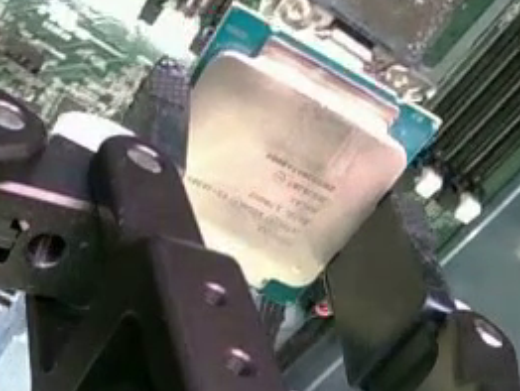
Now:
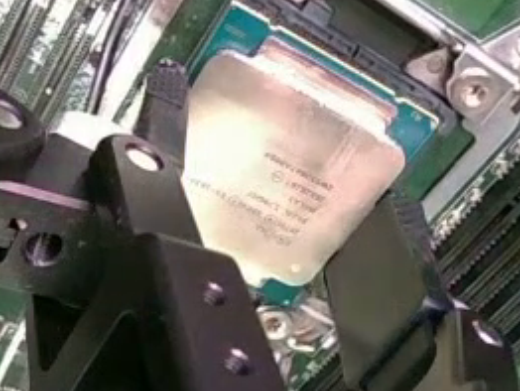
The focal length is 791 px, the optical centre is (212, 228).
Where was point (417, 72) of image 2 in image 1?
out of view
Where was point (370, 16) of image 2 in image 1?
out of view
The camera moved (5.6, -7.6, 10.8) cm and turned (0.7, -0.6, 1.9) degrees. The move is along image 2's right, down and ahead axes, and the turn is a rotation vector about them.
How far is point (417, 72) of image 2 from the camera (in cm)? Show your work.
Same point in image 1: out of view, so can't triangulate
Depth ≈ 15.3 cm
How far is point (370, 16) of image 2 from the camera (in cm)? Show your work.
Same point in image 1: out of view, so can't triangulate
Depth ≈ 14.9 cm
